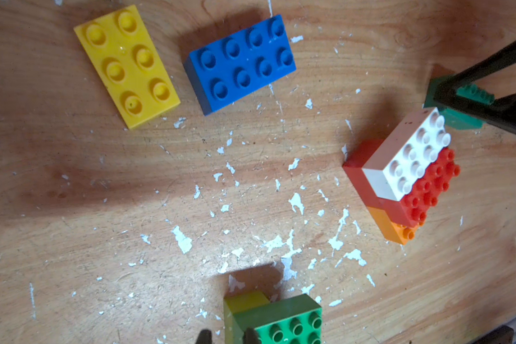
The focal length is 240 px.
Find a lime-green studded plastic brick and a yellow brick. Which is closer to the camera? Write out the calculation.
Lime-green studded plastic brick: at (286, 321), depth ≈ 16.7 cm
Yellow brick: at (114, 37), depth ≈ 11.9 cm
Compare the depths: 11.9 < 16.7
Closer to the camera: yellow brick
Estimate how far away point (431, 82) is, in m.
0.228
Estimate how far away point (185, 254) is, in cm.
17.3
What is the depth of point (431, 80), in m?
0.229
